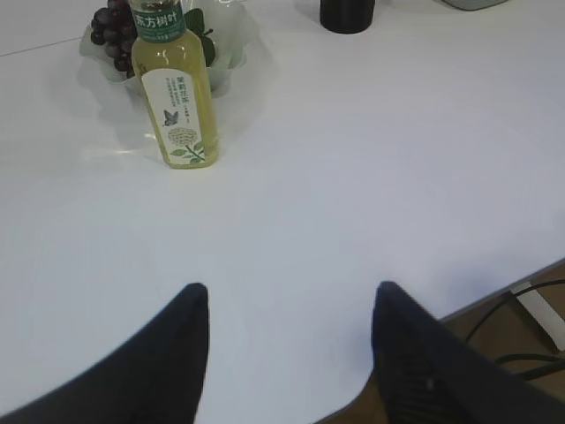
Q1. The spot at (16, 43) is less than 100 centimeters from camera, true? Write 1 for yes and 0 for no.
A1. 1

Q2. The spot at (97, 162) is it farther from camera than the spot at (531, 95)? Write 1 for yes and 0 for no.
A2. 0

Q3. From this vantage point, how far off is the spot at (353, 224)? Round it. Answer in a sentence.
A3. It's roughly 43 centimeters from the lens.

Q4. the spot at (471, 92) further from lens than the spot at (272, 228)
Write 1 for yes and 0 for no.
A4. 1

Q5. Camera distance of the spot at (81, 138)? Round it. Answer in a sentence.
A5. The camera is 51 centimeters from the spot at (81, 138).

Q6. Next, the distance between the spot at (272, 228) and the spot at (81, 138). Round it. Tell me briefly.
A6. roughly 26 centimeters

